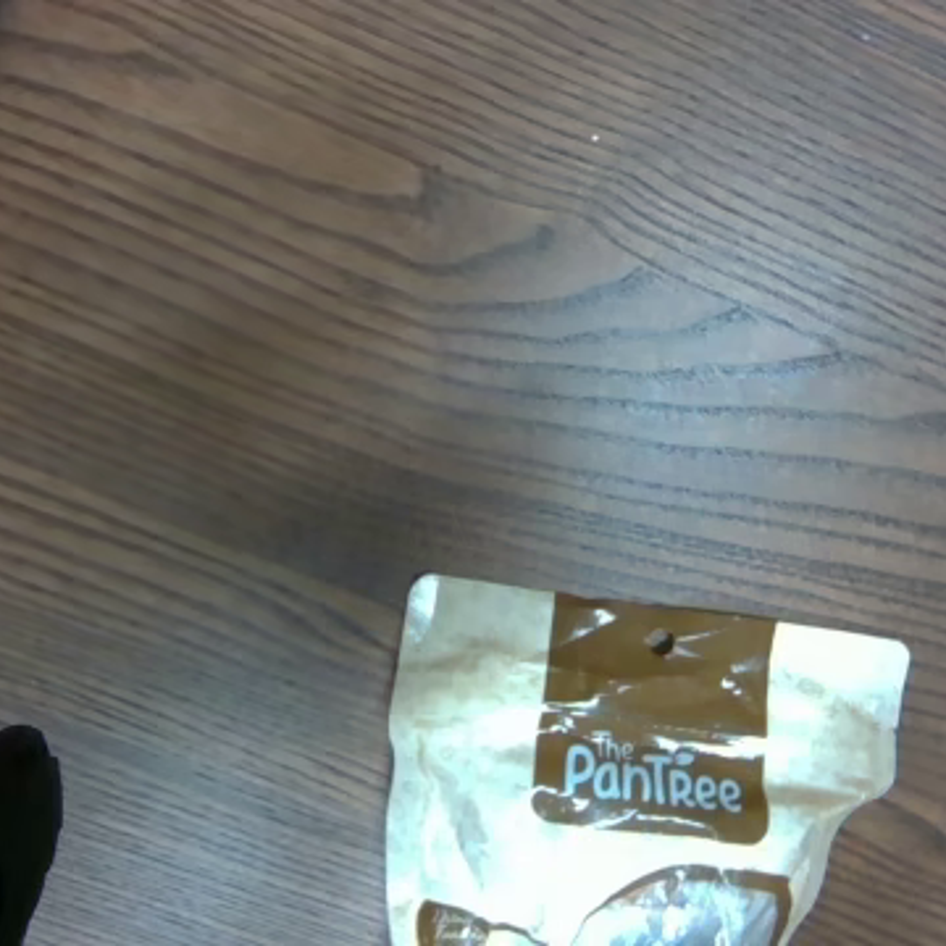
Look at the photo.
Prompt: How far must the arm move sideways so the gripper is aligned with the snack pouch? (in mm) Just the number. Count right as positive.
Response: +45

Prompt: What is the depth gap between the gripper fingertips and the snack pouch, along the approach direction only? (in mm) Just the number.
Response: 119

